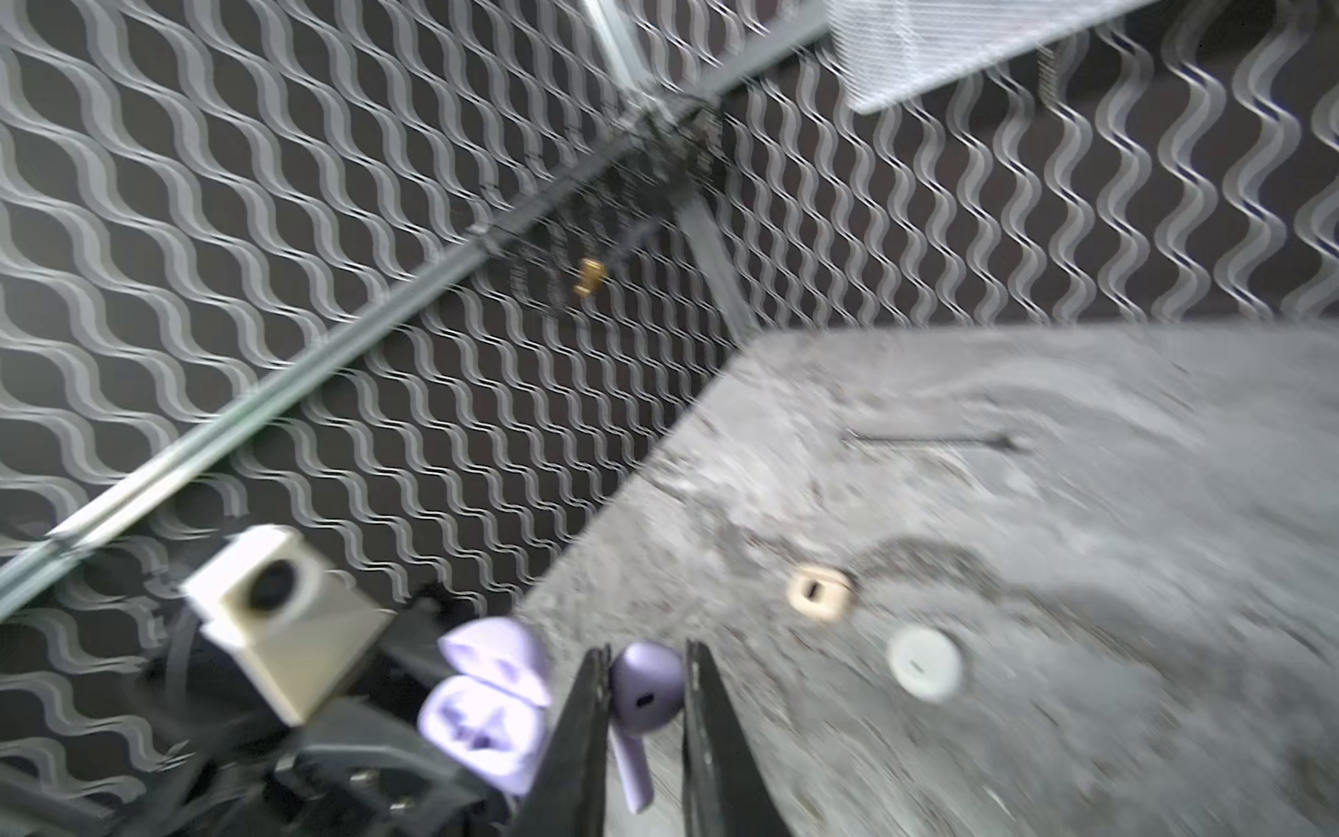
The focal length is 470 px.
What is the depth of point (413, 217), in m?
0.582
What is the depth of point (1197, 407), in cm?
39.6
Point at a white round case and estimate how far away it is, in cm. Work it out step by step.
Location: (925, 663)
Edges: (900, 685), (953, 640)
Span in the image = √((953 − 900)² + (685 − 640)²) = 70 px
Real span ≈ 5.0 cm
Depth = focal length × real span ÷ span in the image = 470 × 5.0 ÷ 70 = 33.6 cm
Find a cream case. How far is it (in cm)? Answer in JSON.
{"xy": [818, 593], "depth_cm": 42.4}
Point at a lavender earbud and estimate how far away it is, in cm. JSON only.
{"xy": [646, 689], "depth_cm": 8.9}
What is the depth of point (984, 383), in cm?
52.8
